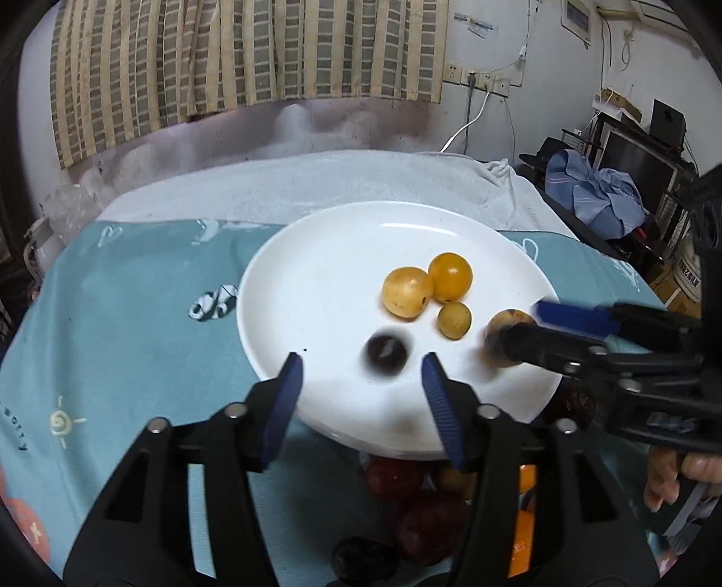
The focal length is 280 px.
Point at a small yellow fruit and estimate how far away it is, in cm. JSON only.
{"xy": [455, 316], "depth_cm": 18.5}
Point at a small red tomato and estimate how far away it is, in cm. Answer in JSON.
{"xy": [392, 480], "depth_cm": 11.0}
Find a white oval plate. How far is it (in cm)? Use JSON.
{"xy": [309, 296], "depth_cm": 22.0}
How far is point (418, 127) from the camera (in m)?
0.92
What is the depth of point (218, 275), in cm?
23.1
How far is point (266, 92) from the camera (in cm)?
62.8
